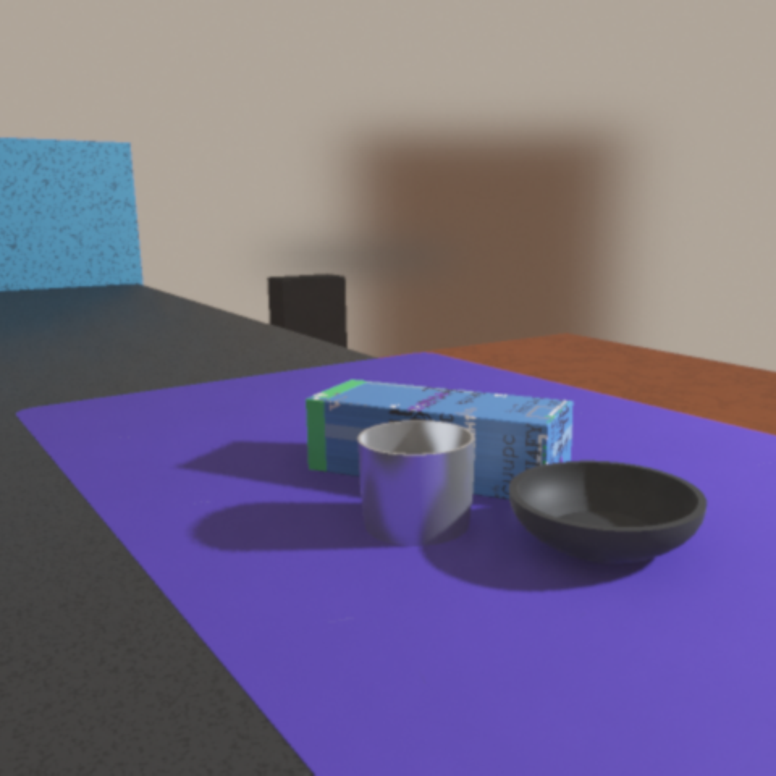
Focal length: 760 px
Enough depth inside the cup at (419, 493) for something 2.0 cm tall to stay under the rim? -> Yes.
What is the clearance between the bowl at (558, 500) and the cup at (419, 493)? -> Approximately 1.9 cm.
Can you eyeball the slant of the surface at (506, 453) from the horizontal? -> Approximately 90 degrees.
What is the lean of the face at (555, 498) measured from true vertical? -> Approximately 46 degrees.
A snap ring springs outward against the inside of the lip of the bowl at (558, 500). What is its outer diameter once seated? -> Approximately 8.5 cm.
